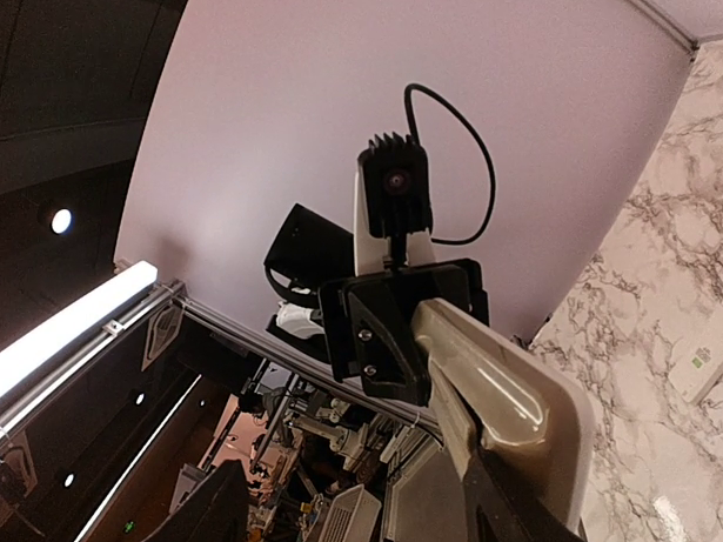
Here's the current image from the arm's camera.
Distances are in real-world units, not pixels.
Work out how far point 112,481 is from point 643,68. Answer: 537.5 centimeters
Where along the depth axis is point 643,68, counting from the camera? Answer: 59.1 centimeters
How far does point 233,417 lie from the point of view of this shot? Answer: 378.8 centimeters
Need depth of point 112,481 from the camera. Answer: 363.2 centimeters
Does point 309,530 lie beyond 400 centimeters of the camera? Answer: nope
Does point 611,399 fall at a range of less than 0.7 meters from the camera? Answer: yep
